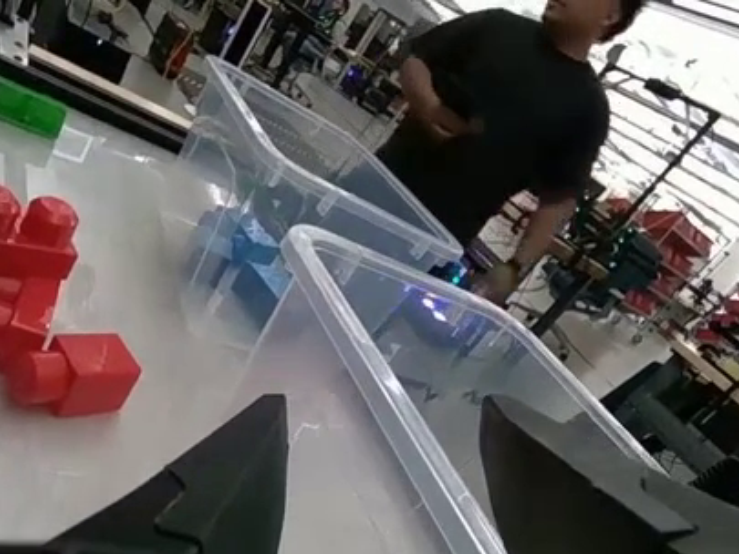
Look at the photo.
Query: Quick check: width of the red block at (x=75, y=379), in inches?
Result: approx. 1.6 inches
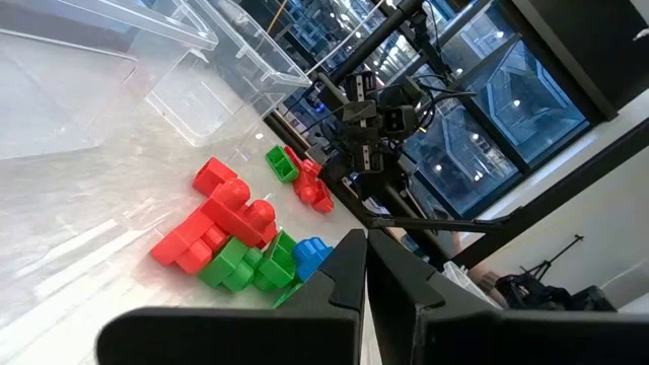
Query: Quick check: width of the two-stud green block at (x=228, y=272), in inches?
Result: approx. 1.8 inches
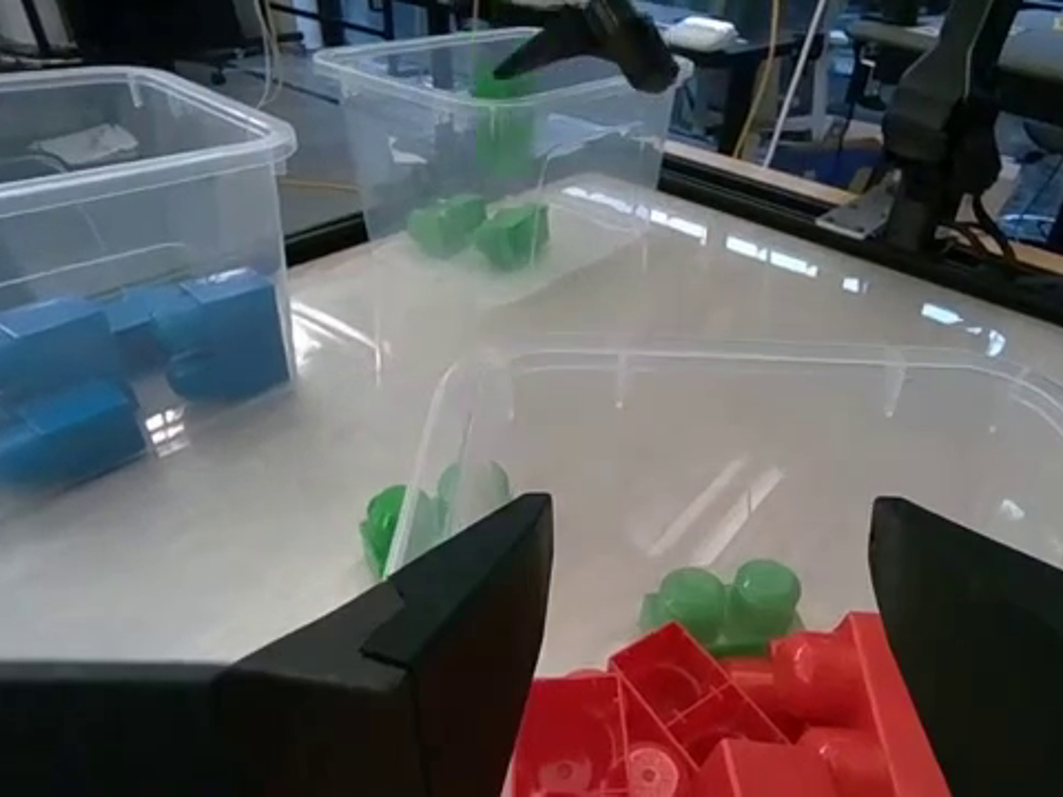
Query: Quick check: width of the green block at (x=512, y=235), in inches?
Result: approx. 2.1 inches
